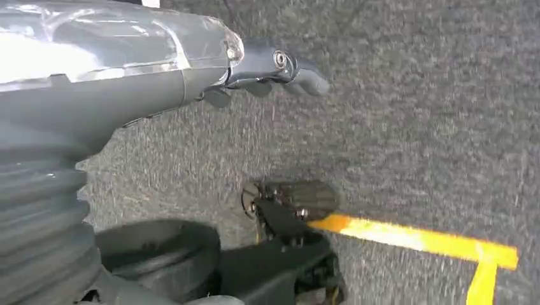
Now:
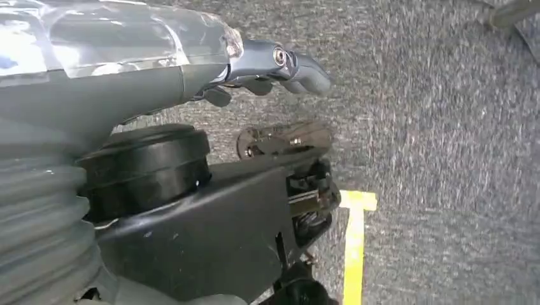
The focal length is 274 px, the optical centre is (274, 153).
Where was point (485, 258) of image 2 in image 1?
out of view
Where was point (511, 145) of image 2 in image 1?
out of view
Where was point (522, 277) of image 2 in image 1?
out of view
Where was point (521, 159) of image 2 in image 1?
out of view
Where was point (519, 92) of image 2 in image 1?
out of view
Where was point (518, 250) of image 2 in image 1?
out of view
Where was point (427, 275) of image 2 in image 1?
out of view
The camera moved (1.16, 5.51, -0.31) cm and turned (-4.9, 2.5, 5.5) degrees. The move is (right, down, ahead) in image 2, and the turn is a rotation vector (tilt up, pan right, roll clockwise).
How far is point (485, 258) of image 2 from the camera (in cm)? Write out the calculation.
Same point in image 1: out of view, so can't triangulate
Depth by eye ≈ 44.1 cm
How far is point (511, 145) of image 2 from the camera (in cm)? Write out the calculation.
Same point in image 1: out of view, so can't triangulate
Depth by eye ≈ 40.9 cm
